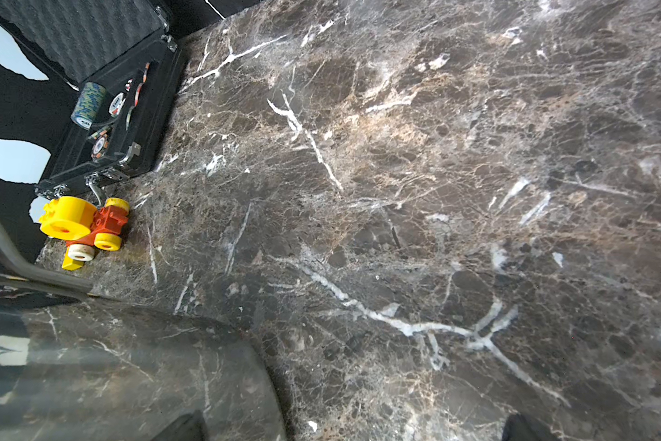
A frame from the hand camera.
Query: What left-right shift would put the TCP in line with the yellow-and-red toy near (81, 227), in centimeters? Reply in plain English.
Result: The lateral offset of the yellow-and-red toy near (81, 227) from the gripper fingertips is 33.4 cm to the left.
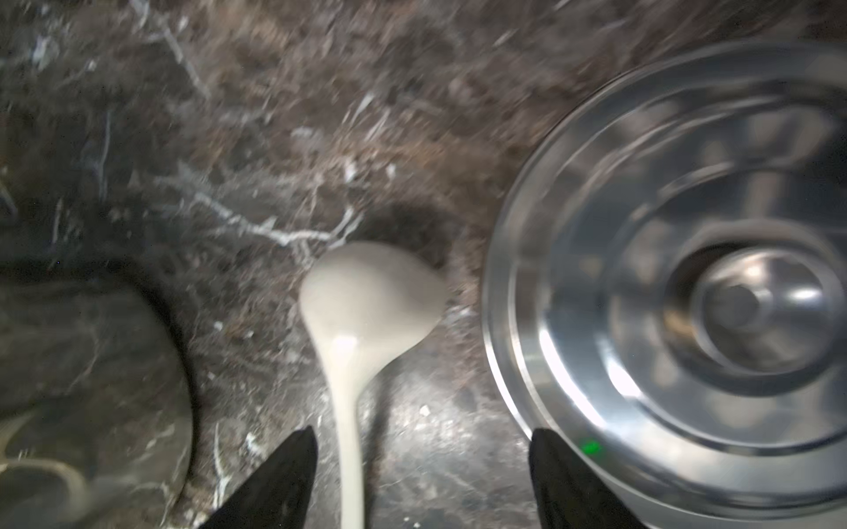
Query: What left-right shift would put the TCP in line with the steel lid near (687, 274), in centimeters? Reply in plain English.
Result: The lateral offset of the steel lid near (687, 274) from the gripper fingertips is 14.1 cm to the right.
